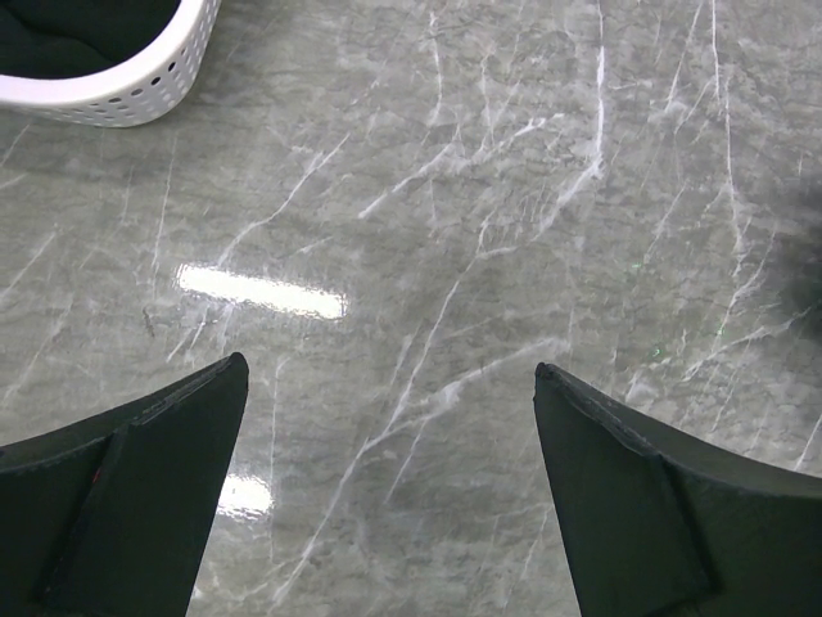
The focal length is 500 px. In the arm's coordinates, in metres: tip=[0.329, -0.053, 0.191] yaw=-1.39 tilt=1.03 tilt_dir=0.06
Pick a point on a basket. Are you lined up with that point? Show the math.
Basket: at (90, 95)
Going straight down, the gripper lands at: (348, 376)
Gap right in the picture ~ -0.127 m
Gap up in the picture ~ 0.126 m
Picture right, in the arm's axes = (cos(yaw), sin(yaw)) = (cos(-1.39), sin(-1.39)) = (0.180, -0.984)
Picture up, in the arm's axes = (-sin(yaw), cos(yaw)) = (0.984, 0.180)
Move = gap right * picture right + gap up * picture up = -0.127 * (0.180, -0.984) + 0.126 * (0.984, 0.180) = (0.101, 0.148) m
Goal = tip + move = (0.329, -0.053) + (0.101, 0.148) = (0.430, 0.095) m
Length of the move = sqrt(0.101**2 + 0.148**2) = 0.179 m
Lined up (within 0.02 m)? 0.179 >= 0.02, so no
